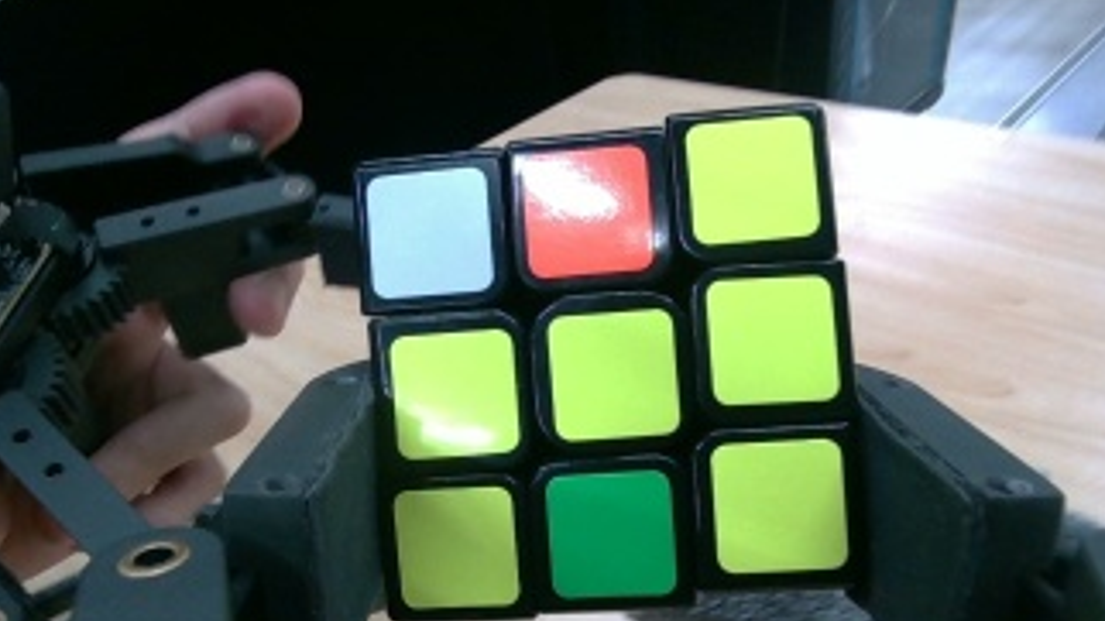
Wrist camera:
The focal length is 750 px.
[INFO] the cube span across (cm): 5.8
